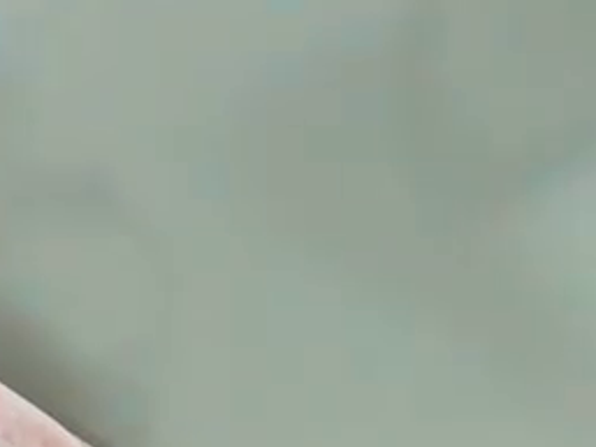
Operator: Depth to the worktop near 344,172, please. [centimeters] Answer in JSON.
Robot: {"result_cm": 43.7}
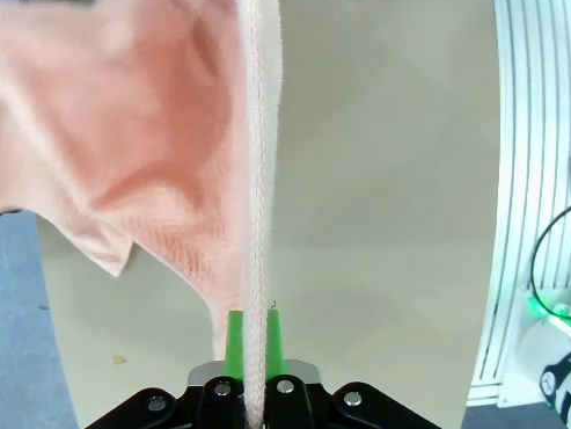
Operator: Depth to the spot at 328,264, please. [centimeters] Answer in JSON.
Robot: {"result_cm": 49.2}
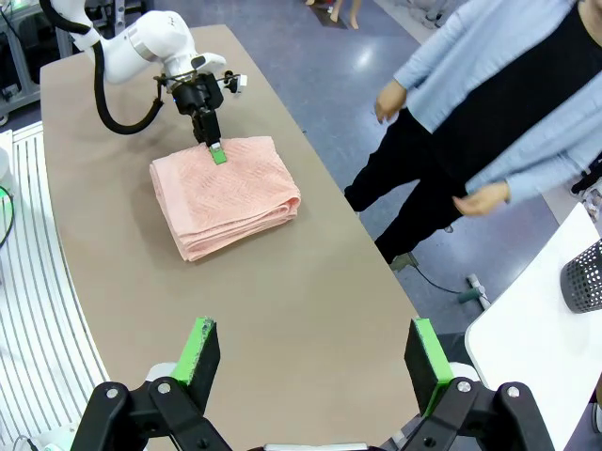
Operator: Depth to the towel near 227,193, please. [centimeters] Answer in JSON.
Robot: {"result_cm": 61.2}
